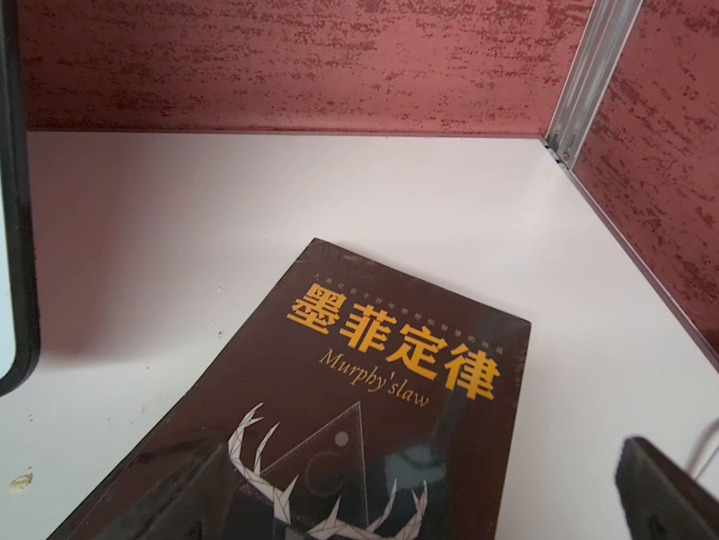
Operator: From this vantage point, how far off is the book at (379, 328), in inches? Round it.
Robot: Its depth is about 9 in.
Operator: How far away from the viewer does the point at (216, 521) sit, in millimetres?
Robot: About 101 mm from the camera.
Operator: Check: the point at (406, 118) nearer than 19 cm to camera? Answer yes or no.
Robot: no
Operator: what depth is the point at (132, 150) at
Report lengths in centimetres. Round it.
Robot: It's about 39 cm away.
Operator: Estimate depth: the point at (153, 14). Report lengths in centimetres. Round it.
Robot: Depth: 37 cm.
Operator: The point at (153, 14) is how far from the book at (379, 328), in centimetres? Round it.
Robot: My estimate is 33 cm.
